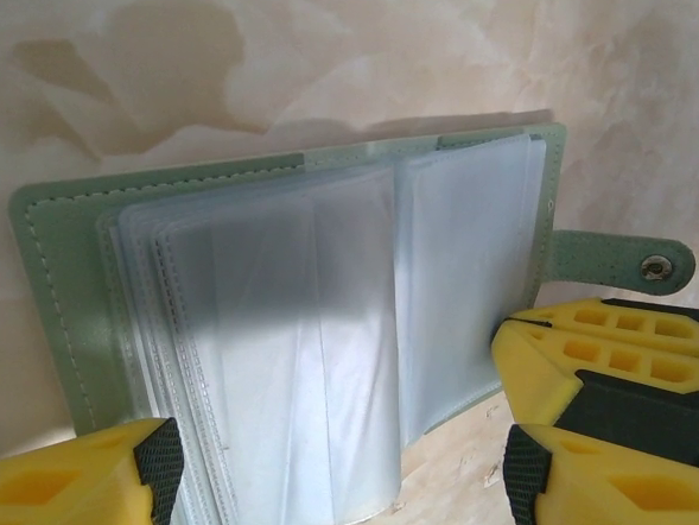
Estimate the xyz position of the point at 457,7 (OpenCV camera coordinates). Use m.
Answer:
(0.029, -0.068, 0.125)

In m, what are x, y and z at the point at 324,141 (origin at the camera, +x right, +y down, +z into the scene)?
(-0.006, -0.029, 0.113)

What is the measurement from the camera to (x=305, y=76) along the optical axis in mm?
106

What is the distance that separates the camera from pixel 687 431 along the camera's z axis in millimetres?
118

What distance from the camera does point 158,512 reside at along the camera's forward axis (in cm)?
8.3

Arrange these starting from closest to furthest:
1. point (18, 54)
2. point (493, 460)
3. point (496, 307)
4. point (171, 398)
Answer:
1. point (18, 54)
2. point (171, 398)
3. point (496, 307)
4. point (493, 460)

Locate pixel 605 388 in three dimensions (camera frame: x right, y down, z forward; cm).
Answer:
(7.0, 3.4, 12.7)

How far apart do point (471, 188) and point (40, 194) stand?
0.108 metres

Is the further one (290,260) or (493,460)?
(493,460)

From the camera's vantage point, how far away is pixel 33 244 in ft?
0.274

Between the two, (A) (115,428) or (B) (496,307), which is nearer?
(A) (115,428)

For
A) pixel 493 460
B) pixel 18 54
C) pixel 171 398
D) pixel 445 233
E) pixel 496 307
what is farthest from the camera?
pixel 493 460

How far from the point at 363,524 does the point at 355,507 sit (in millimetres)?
45

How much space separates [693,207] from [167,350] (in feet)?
0.945

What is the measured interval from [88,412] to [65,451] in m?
0.027

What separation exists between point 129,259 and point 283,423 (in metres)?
0.052

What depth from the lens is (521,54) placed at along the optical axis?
0.476 ft

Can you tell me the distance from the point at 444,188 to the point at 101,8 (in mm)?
89

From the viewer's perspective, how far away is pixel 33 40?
0.076 metres

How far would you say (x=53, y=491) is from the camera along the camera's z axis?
0.070 m

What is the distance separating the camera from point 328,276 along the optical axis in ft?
0.349

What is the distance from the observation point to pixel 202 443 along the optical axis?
0.103 meters

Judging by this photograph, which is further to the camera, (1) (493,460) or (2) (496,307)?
(1) (493,460)
